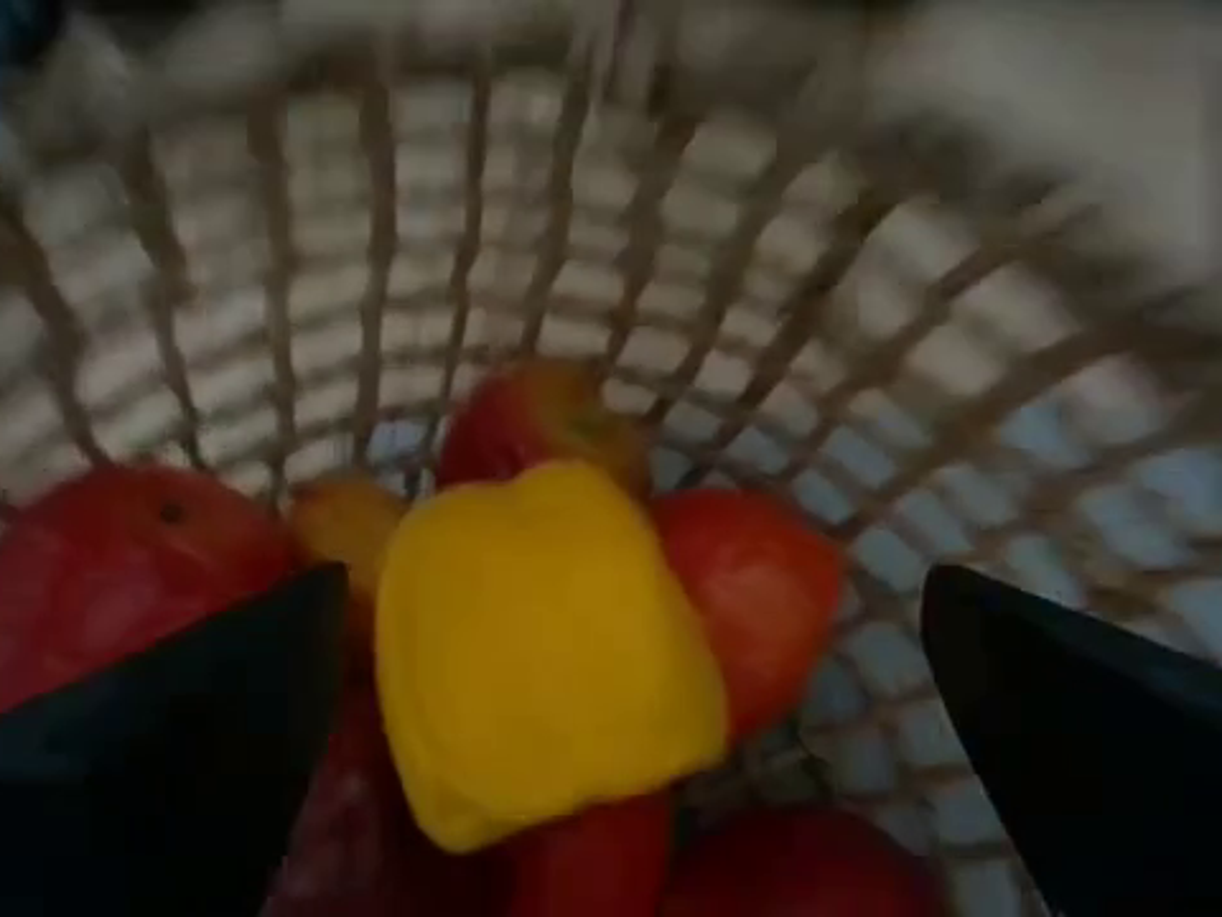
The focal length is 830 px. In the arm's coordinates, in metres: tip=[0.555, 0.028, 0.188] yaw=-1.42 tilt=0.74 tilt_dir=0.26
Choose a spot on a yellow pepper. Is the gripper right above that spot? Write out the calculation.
Yellow pepper: pixel (538, 648)
Spot straight below the gripper: (660, 662)
Gap right in the picture ≈ -0.022 m
Gap up in the picture ≈ 0.003 m
Picture right, in the arm's axes = (cos(yaw), sin(yaw)) = (cos(-1.42), sin(-1.42)) = (0.150, -0.989)
Picture up, in the arm's axes = (-sin(yaw), cos(yaw)) = (0.989, 0.150)
Move = gap right × picture right + gap up × picture up = -0.022 × (0.150, -0.989) + 0.003 × (0.989, 0.150) = (0.000, 0.022) m
Target = tip + move = (0.555, 0.028) + (0.000, 0.022) = (0.555, 0.050) m
Distance to move = √(0.000² + 0.022²) = 0.022 m
Lined up (within 0.02 m)? 0.022 ≥ 0.02, so no
